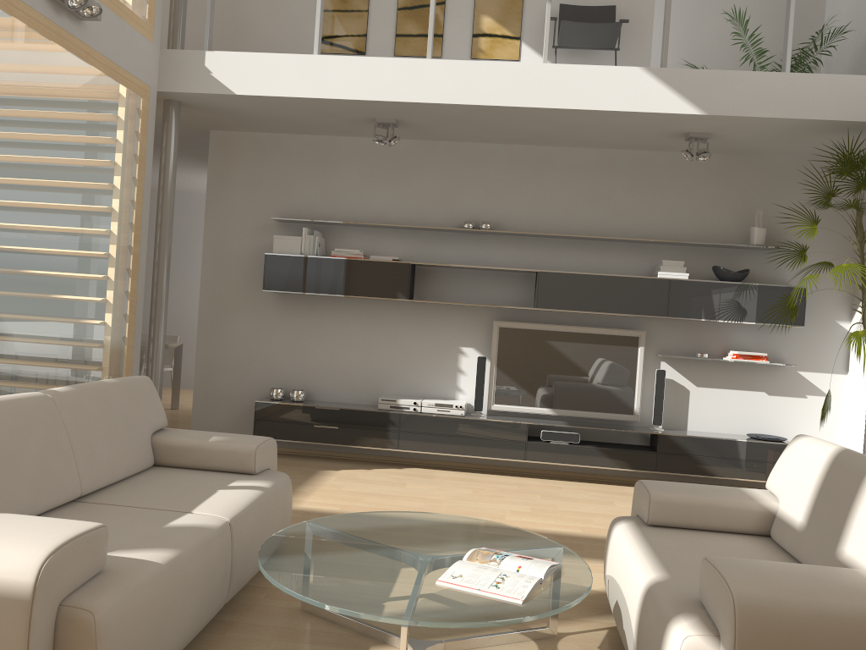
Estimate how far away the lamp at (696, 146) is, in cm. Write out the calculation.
Edge pixels: (681, 153), (710, 153)
True size ≈ 21.2 cm
Size in pixels = 710 - 681 = 29 px
Focal length ≈ 750 px
Depth = focal length × true size / size in pixels = 750 × 21.2 / 29 = 548.3 cm
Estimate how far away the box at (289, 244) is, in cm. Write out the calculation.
Edge pixels: (273, 244), (301, 245)
True size ≈ 23.4 cm
Size in pixels = √((301 - 273)² + (245 - 244)²) = 28 px
Depth = focal length × true size / size in pixels = 750 × 23.4 / 28 = 626.8 cm
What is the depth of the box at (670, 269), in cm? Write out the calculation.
Edge pixels: (658, 268), (686, 269)
True size ≈ 21.9 cm
Size in pixels = √((686 - 658)² + (269 - 268)²) = 28 px
Depth = focal length × true size / size in pixels = 750 × 21.9 / 28 = 586.6 cm
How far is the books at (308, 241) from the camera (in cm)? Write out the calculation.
Edge pixels: (308, 228), (307, 255)
True size ≈ 22.6 cm
Size in pixels = √((308 - 307)² + (255 - 228)²) = 27 px
Depth = focal length × true size / size in pixels = 750 × 22.6 / 27 = 627.8 cm
